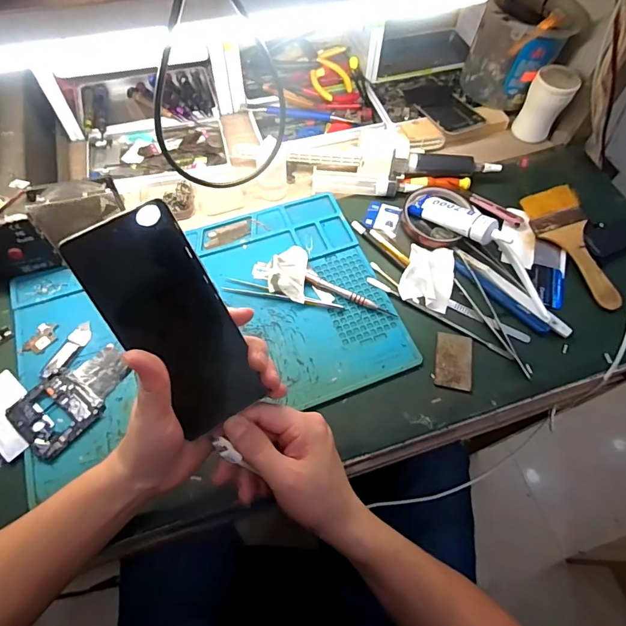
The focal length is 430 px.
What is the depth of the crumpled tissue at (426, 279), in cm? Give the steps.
Endpoints: (447, 248), (427, 307)
True size: about 7.1 cm
Size in the image = sqrt((447 - 427)^2 + (307 - 248)^2) = 62 px
Distance = focal length * true size / size in the image = 430 * 7.1 / 62 = 49.2 cm
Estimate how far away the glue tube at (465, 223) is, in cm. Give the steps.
Endpoints: (414, 201), (512, 242)
True size: about 12.3 cm
Size in the image = sqrt((512 - 414)^2 + (242 - 201)^2) = 106 px
Distance = focal length * true size / size in the image = 430 * 12.3 / 106 = 49.9 cm
